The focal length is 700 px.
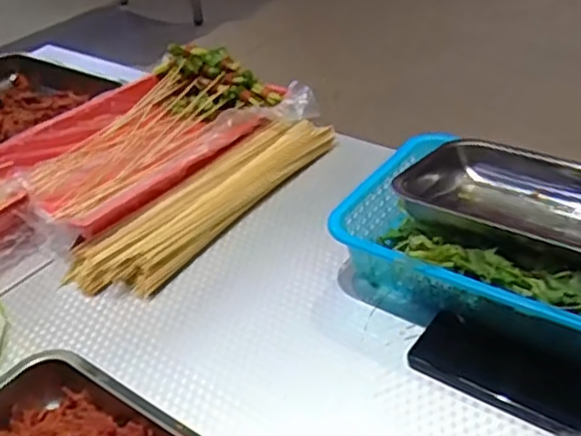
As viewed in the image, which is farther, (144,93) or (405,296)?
(144,93)

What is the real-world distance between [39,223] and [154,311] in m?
0.206

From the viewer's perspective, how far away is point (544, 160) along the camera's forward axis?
78.6 centimetres

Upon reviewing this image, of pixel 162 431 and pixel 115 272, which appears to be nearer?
pixel 162 431

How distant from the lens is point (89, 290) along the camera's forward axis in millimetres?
755

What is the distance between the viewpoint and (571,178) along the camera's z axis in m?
0.755

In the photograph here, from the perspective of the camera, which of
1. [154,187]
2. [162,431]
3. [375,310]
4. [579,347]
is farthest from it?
[154,187]

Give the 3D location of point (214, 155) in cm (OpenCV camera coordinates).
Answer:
(-9.7, -8.1, 89.6)

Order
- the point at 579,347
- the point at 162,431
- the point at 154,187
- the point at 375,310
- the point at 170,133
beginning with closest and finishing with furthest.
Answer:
the point at 162,431 < the point at 579,347 < the point at 375,310 < the point at 154,187 < the point at 170,133

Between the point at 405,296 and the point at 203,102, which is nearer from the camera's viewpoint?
the point at 405,296

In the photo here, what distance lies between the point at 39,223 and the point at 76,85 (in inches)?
17.86

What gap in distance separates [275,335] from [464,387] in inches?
7.30

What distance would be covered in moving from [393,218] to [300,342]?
0.197m

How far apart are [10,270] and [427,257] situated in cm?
48.0

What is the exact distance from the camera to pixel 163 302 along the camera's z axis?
0.744 metres

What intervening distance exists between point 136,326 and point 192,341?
2.63 inches

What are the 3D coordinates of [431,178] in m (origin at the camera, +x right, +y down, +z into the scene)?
(0.162, -0.046, 0.819)

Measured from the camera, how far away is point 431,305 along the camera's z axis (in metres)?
0.693

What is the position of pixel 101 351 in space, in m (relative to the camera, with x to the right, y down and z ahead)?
(-0.191, 0.135, 0.704)

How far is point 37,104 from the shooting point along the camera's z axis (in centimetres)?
115.6

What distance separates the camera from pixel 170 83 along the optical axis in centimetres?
105.3

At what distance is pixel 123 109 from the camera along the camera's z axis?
3.445 feet

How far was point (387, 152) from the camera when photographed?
98.8 centimetres
